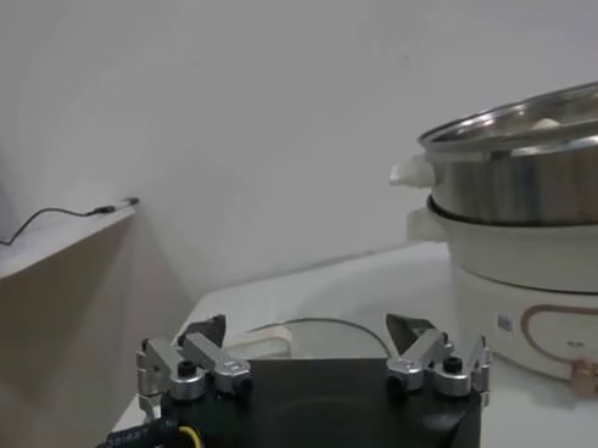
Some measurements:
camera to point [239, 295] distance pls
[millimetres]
About 750 millimeters.
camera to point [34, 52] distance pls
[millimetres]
About 714 millimeters.
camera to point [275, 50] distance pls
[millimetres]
About 692 millimeters.
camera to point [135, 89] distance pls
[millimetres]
About 720 millimeters.
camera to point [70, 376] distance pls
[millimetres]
About 888 millimeters.
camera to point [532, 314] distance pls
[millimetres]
About 333 millimeters.
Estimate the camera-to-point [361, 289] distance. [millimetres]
About 638 millimeters.
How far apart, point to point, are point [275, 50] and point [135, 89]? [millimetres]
About 264 millimeters.
